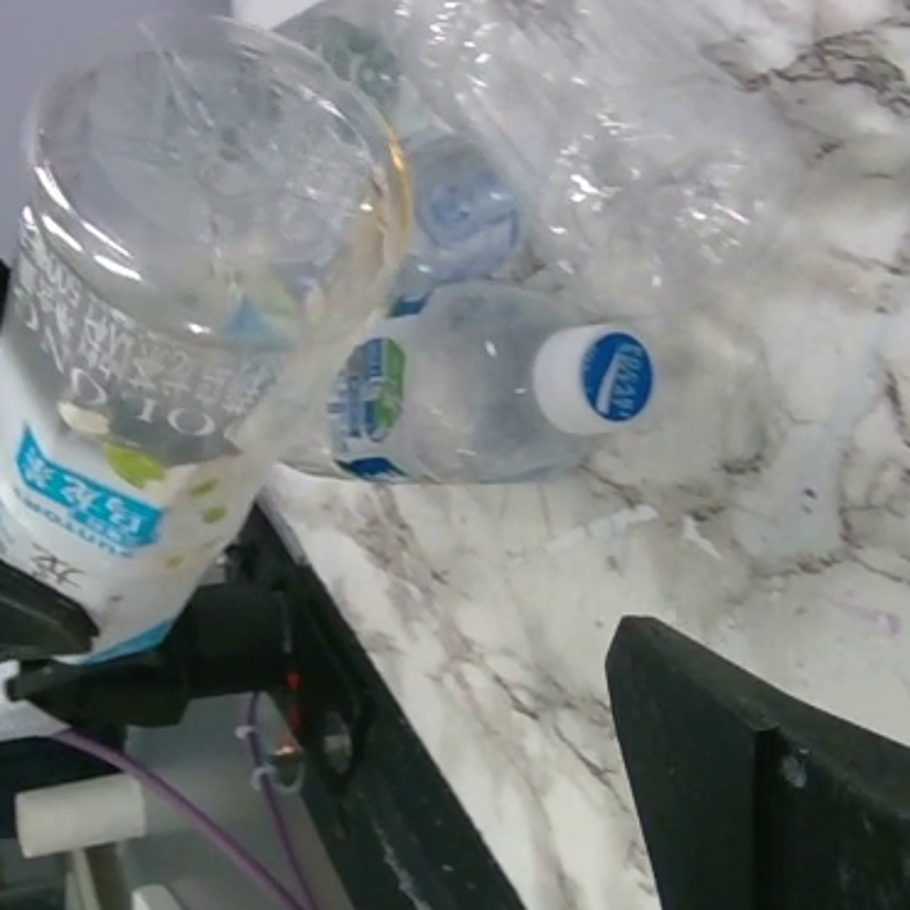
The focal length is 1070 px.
Query: To centre the white cap at column 596, row 377 in the photo, should the camera be panned right or left?
Result: right
Query: The white cap at column 596, row 377 gets reached by a sideways scan starting at the image centre if the scan goes which way, right or left?
Result: right
